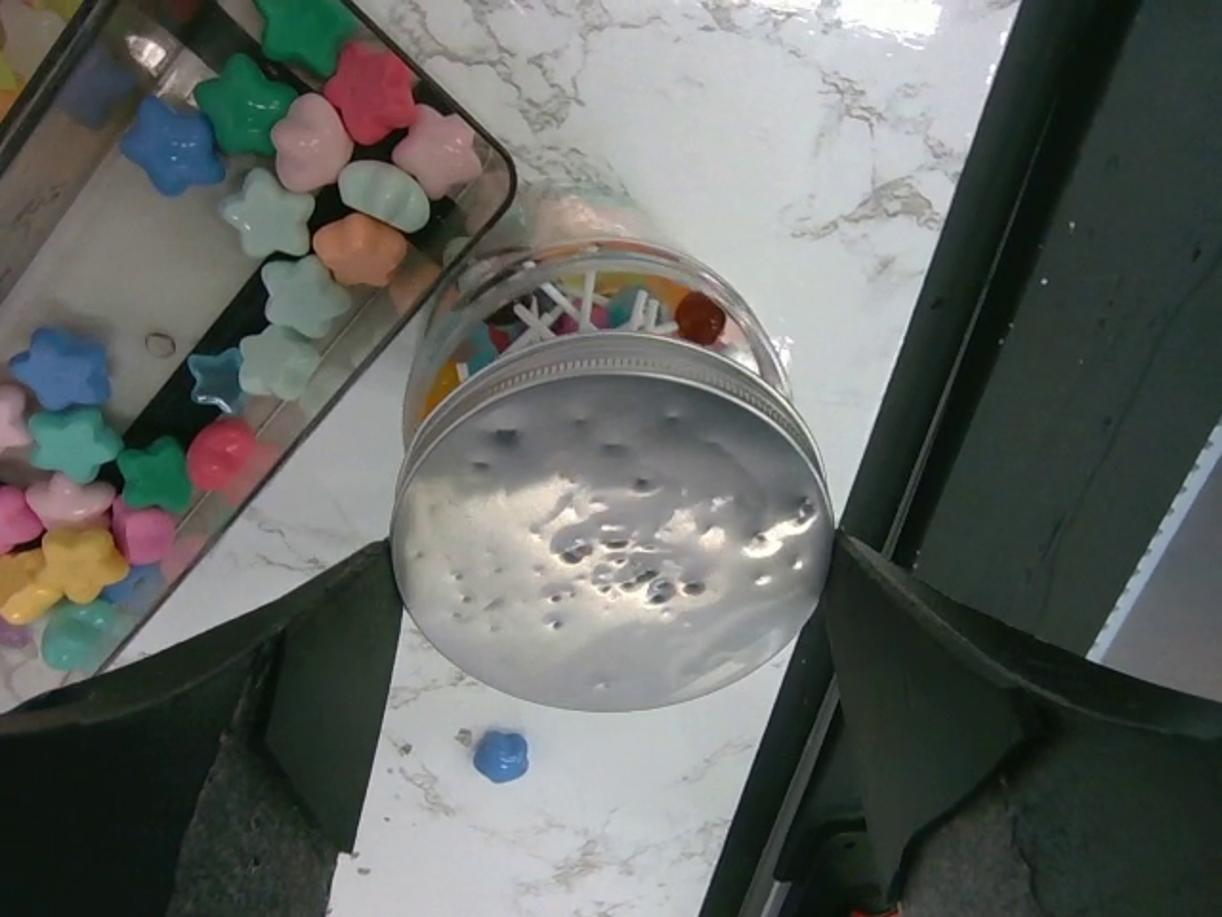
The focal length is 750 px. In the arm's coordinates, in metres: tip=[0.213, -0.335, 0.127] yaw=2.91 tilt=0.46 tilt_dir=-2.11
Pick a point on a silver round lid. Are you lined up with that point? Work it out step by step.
Silver round lid: at (613, 524)
Spot straight below the gripper: (613, 554)
Error right in the picture ≈ -0.001 m
Error up in the picture ≈ 0.014 m
Picture right, in the arm's axes = (cos(yaw), sin(yaw)) = (cos(2.91), sin(2.91)) = (-0.973, 0.230)
Picture up, in the arm's axes = (-sin(yaw), cos(yaw)) = (-0.230, -0.973)
Move = error right × picture right + error up × picture up = -0.001 × (-0.973, 0.230) + 0.014 × (-0.230, -0.973) = (-0.002, -0.014) m
Target = tip + move = (0.213, -0.335) + (-0.002, -0.014) = (0.211, -0.349) m
Distance to move = √((-0.002)² + (-0.014)²) = 0.014 m
Lined up (within 0.02 m)? 0.014 < 0.02, so yes
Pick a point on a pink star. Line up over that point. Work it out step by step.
Pink star: at (434, 151)
Spot straight below the gripper: (613, 554)
Error right in the picture ≈ -0.034 m
Error up in the picture ≈ 0.070 m
Picture right, in the arm's axes = (cos(yaw), sin(yaw)) = (cos(2.91), sin(2.91)) = (-0.973, 0.230)
Picture up, in the arm's axes = (-sin(yaw), cos(yaw)) = (-0.230, -0.973)
Move = error right × picture right + error up × picture up = -0.034 × (-0.973, 0.230) + 0.070 × (-0.230, -0.973) = (0.017, -0.076) m
Target = tip + move = (0.213, -0.335) + (0.017, -0.076) = (0.230, -0.411) m
Distance to move = √(0.017² + (-0.076)²) = 0.078 m
Lined up to begin with (within 0.02 m)? 0.078 ≥ 0.02, so no
